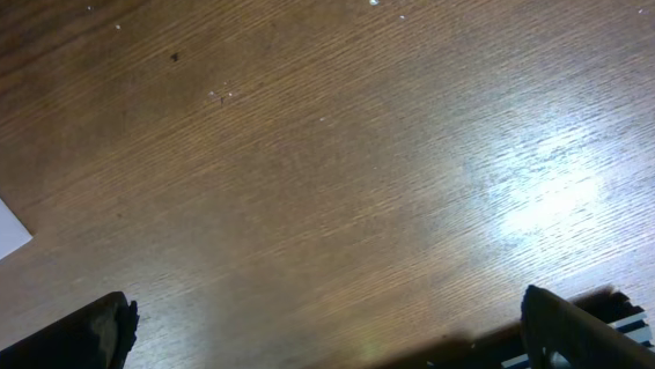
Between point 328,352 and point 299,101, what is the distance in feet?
0.64

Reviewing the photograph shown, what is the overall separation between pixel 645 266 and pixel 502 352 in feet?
0.38

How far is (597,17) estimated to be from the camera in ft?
0.72

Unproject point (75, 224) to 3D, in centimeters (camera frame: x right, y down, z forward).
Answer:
(-17.8, 2.9, 25.7)

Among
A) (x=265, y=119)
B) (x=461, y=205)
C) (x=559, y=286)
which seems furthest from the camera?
(x=559, y=286)

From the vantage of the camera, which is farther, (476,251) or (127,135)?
(476,251)

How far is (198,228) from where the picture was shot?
0.851ft

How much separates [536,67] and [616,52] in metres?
0.05

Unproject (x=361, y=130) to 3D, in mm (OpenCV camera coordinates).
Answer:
(21, -35, 239)

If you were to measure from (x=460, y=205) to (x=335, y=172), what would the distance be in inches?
3.45

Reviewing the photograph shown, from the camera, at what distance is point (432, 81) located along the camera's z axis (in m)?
0.23

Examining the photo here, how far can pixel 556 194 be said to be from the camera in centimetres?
25.6

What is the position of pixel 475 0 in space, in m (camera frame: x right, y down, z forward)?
(0.085, -0.106, 0.215)

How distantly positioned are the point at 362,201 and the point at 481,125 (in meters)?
0.09

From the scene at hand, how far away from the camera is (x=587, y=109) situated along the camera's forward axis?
0.779 ft

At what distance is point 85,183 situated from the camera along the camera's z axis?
9.73 inches

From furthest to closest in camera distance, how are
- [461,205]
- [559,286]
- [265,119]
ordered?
[559,286], [461,205], [265,119]

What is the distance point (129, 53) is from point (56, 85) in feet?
0.17

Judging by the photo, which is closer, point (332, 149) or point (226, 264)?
point (332, 149)

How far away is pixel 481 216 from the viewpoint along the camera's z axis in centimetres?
26.0

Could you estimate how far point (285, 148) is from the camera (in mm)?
242

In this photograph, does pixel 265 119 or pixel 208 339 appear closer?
pixel 265 119

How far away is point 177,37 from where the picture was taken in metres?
0.22
